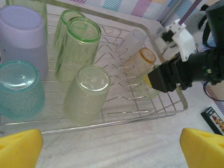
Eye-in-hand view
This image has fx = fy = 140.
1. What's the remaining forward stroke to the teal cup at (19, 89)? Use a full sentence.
Projected onto the approach axis, the distance from the fingertips to the teal cup at (19, 89) comes to 9.2 centimeters.
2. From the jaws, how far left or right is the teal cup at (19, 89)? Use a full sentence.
The lateral move that lines the hand up with the teal cup at (19, 89) is 12.1 centimeters left.
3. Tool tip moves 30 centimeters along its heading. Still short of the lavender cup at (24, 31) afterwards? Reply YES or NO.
NO.
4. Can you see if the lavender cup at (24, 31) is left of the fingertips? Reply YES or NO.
YES.
